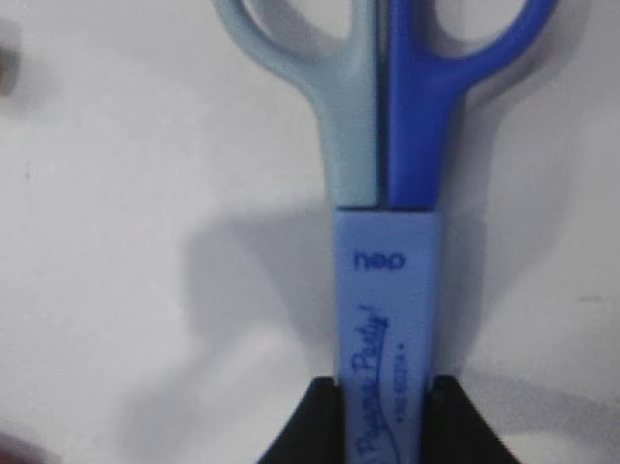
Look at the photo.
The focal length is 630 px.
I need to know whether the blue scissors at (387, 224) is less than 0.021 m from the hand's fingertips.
No
